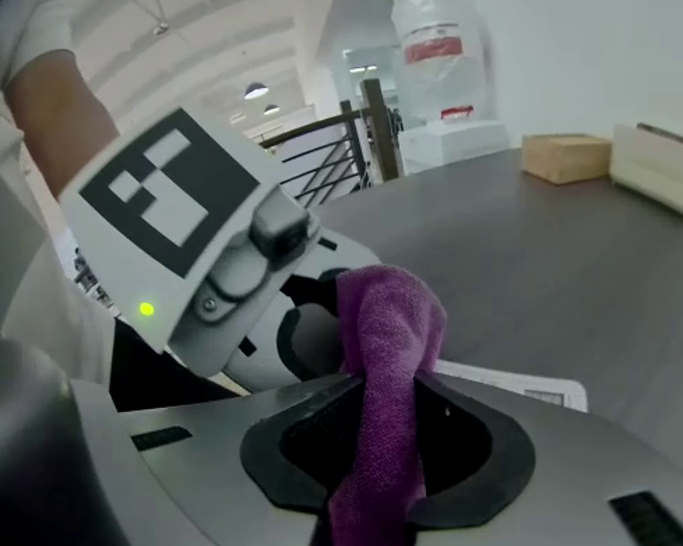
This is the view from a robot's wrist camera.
The vector from the spot at <502, 316> to the cloth @ <384, 390> has a length of 12.7 centimeters.
The vector from the spot at <453, 131> to the spot at <415, 421> has a length of 66.8 centimeters.
The vector from the spot at <391, 356> to the spot at <418, 211> has a length of 29.5 centimeters.
The vector from the spot at <214, 360> to the spot at <423, 377> has a length of 10.0 centimeters.
The cloth @ <384, 390> has a depth from the camera of 9.0 centimeters.
The distance between the lens and the spot at <423, 377> is 8.9 centimeters.
